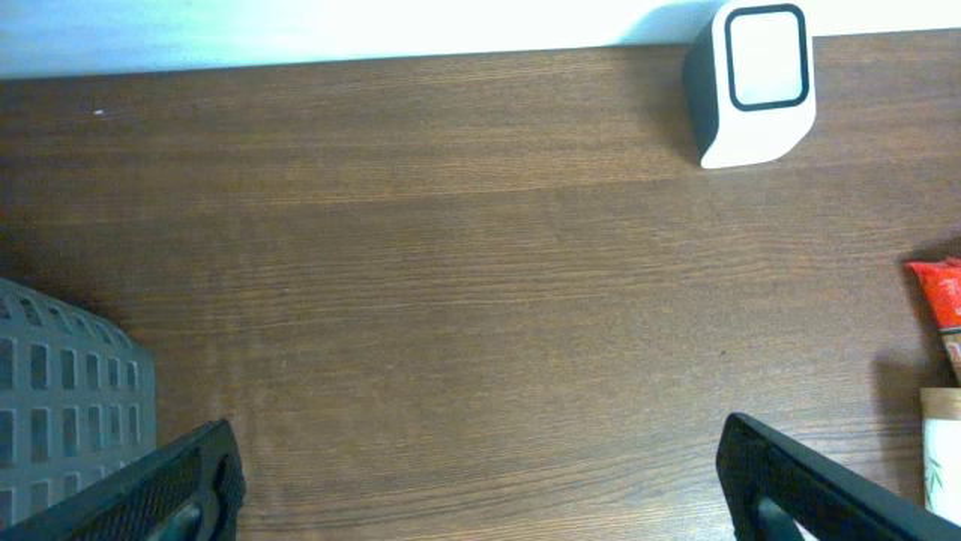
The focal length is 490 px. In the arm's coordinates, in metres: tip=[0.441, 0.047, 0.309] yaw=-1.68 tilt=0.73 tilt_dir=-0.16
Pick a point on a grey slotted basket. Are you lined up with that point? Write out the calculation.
Grey slotted basket: pixel (60, 391)
Where the gripper would land, going straight down: (463, 415)
Gap right in the image: about -0.240 m
Gap up in the image: about 0.013 m
Image right, in the arm's axes = (cos(yaw), sin(yaw)) = (cos(-1.68), sin(-1.68)) = (-0.109, -0.994)
Image up, in the arm's axes = (-sin(yaw), cos(yaw)) = (0.994, -0.109)
Move = gap right * image right + gap up * image up = -0.240 * (-0.109, -0.994) + 0.013 * (0.994, -0.109) = (0.039, 0.237) m
New position = tip + move = (0.441, 0.047) + (0.039, 0.237) = (0.480, 0.284) m
Distance to move = sqrt(0.039^2 + 0.237^2) = 0.240 m
Lined up (within 0.02 m)? 0.240 >= 0.02, so no
